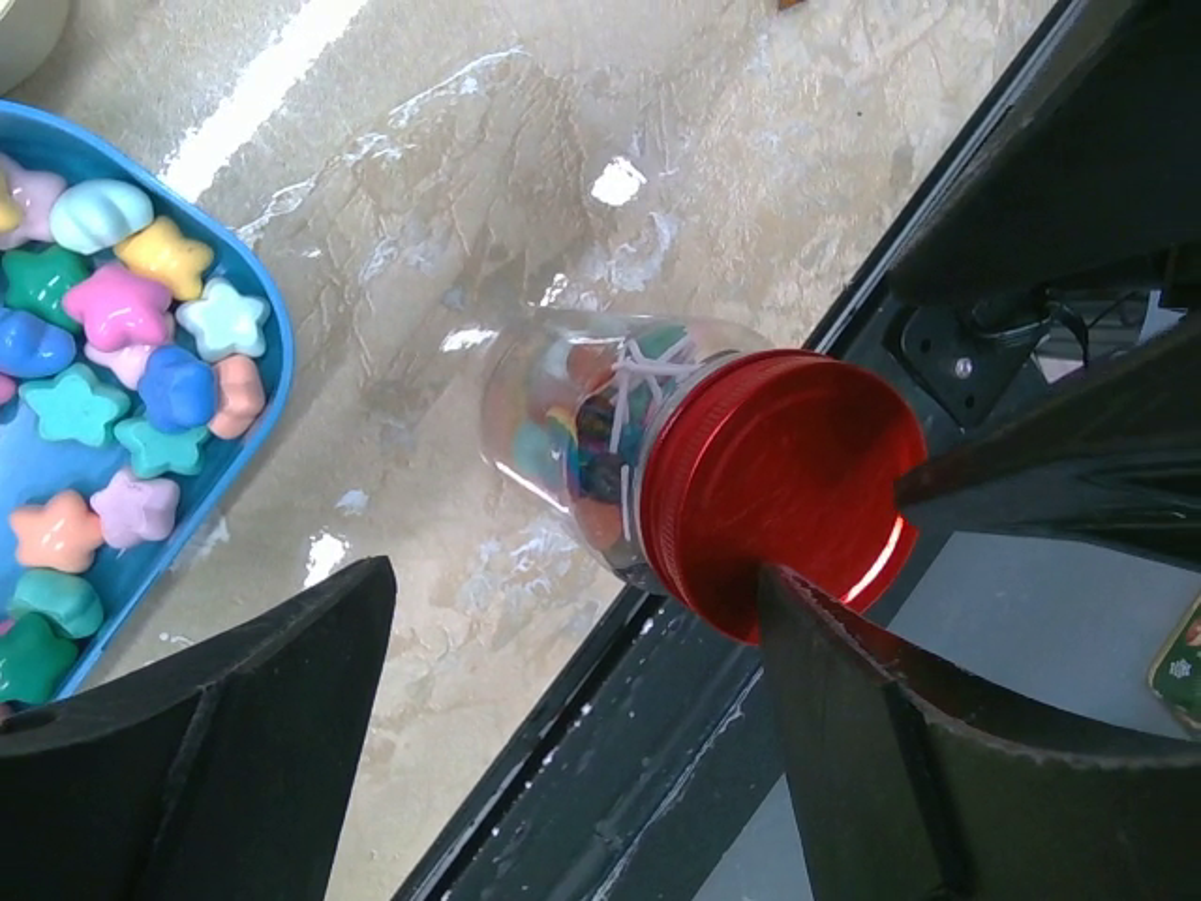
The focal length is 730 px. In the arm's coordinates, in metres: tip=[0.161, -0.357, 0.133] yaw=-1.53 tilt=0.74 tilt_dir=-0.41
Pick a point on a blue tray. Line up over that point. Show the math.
Blue tray: pixel (40, 468)
Where the gripper would land: (457, 465)
Offset right in the image ≈ -0.120 m
Offset up in the image ≈ 0.010 m
Image right, in the arm's axes = (cos(yaw), sin(yaw)) = (cos(-1.53), sin(-1.53)) = (0.041, -0.999)
Image up, in the arm's axes = (-sin(yaw), cos(yaw)) = (0.999, 0.041)
Move = offset right * image right + offset up * image up = -0.120 * (0.041, -0.999) + 0.010 * (0.999, 0.041) = (0.005, 0.120) m
Goal = tip + move = (0.161, -0.357) + (0.005, 0.120) = (0.166, -0.237) m
Length of the move = sqrt(0.005^2 + 0.120^2) = 0.120 m
Already lined up (within 0.02 m)? 0.120 >= 0.02, so no
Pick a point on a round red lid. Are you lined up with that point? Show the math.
Round red lid: pixel (774, 468)
Where the gripper would land: (457, 465)
Offset right in the image ≈ 0.038 m
Offset up in the image ≈ 0.022 m
Image right, in the arm's axes = (cos(yaw), sin(yaw)) = (cos(-1.53), sin(-1.53)) = (0.041, -0.999)
Image up, in the arm's axes = (-sin(yaw), cos(yaw)) = (0.999, 0.041)
Move = offset right * image right + offset up * image up = 0.038 * (0.041, -0.999) + 0.022 * (0.999, 0.041) = (0.024, -0.037) m
Goal = tip + move = (0.161, -0.357) + (0.024, -0.037) = (0.185, -0.394) m
Length of the move = sqrt(0.024^2 + (-0.037)^2) = 0.044 m
Lined up (within 0.02 m)? 0.044 >= 0.02, so no
